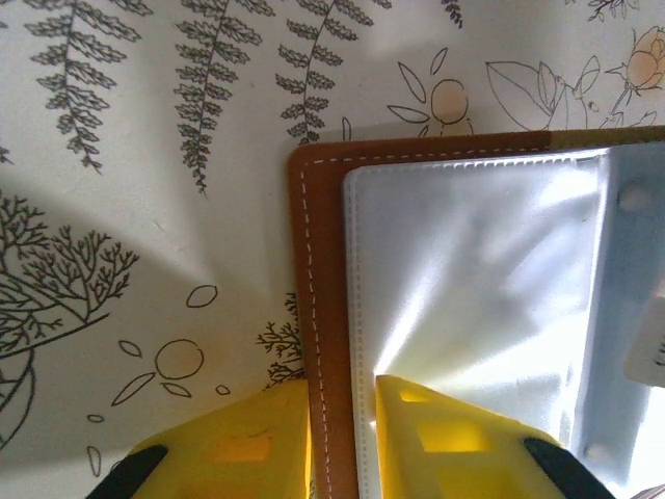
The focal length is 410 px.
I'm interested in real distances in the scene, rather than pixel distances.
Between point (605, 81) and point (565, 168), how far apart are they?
0.144 feet

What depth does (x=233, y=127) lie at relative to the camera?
77mm

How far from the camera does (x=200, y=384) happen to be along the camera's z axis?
85 mm

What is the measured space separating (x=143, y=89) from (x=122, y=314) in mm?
41

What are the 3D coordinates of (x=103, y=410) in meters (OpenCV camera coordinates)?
(-0.045, 0.031, 0.078)

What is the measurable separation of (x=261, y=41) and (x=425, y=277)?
0.058 m

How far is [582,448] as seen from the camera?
115 millimetres

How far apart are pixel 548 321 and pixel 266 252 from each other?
0.072 metres

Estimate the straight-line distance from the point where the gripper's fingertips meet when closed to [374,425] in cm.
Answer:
1.1

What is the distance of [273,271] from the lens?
86 mm

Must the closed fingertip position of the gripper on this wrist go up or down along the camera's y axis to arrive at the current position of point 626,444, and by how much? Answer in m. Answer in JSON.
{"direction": "down", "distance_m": 0.017}

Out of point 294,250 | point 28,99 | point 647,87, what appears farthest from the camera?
point 647,87

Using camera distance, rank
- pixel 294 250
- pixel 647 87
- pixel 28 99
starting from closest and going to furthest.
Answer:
1. pixel 28 99
2. pixel 294 250
3. pixel 647 87

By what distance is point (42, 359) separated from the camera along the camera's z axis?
7.2 cm

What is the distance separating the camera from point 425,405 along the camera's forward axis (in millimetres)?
75

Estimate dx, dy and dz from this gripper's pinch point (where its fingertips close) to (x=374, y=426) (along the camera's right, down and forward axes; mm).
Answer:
(7, 8, 4)

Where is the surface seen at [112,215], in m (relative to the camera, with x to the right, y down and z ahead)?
(-0.040, -0.006, 0.072)

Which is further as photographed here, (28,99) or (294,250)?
(294,250)

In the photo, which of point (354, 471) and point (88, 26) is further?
point (354, 471)

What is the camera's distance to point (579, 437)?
11.4 centimetres

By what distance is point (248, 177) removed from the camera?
0.080m

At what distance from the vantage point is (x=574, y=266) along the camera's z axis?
9.8 centimetres

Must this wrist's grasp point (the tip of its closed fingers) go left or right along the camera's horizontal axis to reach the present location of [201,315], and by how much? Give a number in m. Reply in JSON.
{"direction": "left", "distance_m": 0.029}

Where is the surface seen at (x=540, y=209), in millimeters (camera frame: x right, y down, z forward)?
(47, -9, 92)

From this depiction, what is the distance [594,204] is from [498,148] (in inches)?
1.10

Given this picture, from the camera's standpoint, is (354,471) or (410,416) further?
(354,471)

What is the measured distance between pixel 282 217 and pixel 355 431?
0.179ft
